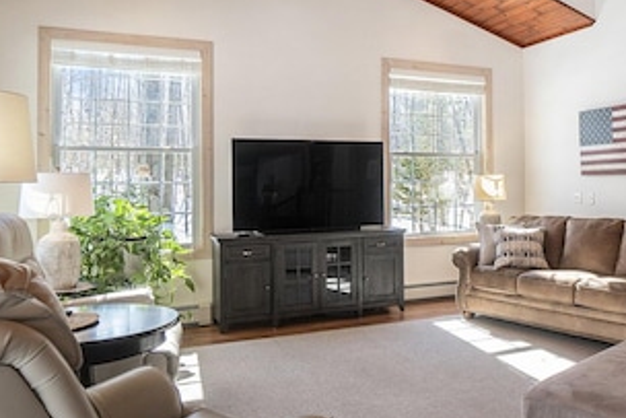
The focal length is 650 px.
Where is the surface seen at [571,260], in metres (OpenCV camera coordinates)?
(2.28, 0.46, 5.46)

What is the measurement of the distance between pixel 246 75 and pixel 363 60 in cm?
116

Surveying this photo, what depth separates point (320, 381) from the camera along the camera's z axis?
4.16 meters

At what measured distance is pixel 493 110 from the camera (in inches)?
270

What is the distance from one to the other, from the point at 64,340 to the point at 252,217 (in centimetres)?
454

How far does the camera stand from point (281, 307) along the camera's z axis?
579 cm

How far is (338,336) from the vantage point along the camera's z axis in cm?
534

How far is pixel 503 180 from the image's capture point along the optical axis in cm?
654

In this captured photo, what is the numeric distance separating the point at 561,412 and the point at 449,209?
465cm

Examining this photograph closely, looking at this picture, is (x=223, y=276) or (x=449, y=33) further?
(x=449, y=33)

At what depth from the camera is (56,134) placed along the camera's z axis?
575cm

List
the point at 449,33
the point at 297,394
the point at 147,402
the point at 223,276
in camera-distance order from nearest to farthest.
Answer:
the point at 147,402 < the point at 297,394 < the point at 223,276 < the point at 449,33

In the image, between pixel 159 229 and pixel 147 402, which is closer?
pixel 147 402

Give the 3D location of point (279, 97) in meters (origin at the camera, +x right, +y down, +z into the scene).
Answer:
(-0.28, -1.03, 6.20)

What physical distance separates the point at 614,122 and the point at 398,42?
7.56 ft

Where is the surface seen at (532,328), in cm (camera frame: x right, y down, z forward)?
(187, 102, 536)

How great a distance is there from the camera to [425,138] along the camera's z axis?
6.77 meters

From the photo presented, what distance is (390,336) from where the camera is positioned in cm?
524

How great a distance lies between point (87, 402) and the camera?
1.35 metres

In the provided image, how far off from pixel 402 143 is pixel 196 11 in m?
2.30

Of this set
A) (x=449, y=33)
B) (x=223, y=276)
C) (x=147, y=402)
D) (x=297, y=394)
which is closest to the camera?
(x=147, y=402)

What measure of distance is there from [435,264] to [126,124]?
3197 millimetres
